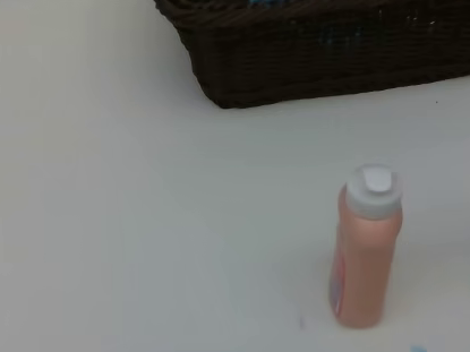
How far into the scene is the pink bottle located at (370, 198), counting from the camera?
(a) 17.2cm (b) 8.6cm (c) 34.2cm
(c) 34.2cm
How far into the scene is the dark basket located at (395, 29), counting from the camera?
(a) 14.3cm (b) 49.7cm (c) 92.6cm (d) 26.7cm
(b) 49.7cm
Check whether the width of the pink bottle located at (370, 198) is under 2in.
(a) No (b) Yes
(b) Yes
